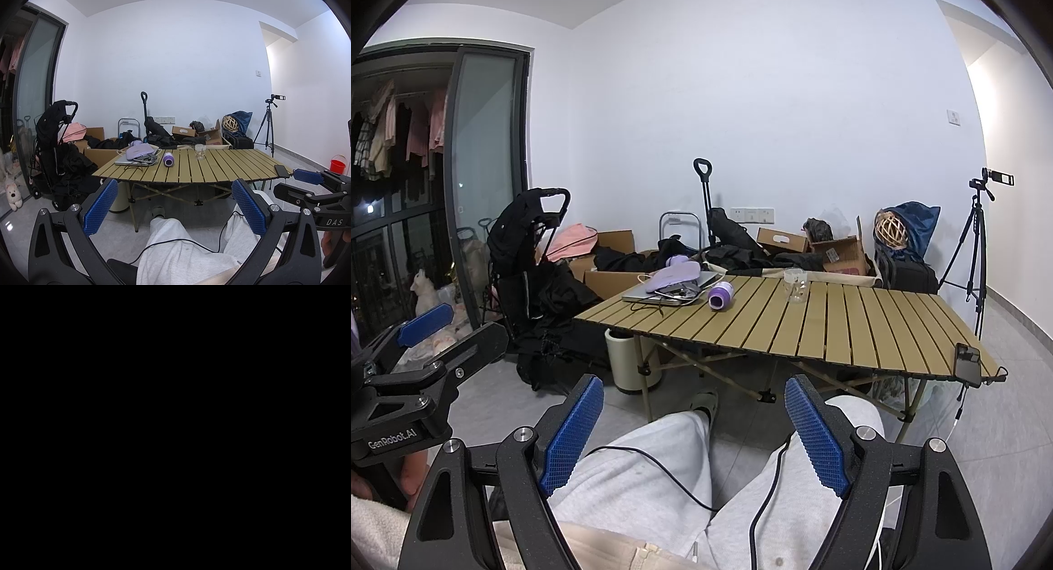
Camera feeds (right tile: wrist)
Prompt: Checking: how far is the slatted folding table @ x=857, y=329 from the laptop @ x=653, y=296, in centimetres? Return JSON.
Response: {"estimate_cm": 58.6}

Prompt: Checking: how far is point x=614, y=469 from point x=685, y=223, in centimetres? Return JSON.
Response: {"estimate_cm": 154.9}

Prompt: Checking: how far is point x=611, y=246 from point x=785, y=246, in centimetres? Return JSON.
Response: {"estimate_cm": 130.9}

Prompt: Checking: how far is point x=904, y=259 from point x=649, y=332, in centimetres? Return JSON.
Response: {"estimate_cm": 117.1}

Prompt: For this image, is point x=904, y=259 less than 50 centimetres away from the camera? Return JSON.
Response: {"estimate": false}

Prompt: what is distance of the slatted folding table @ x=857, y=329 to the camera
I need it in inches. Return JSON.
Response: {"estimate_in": 23.6}

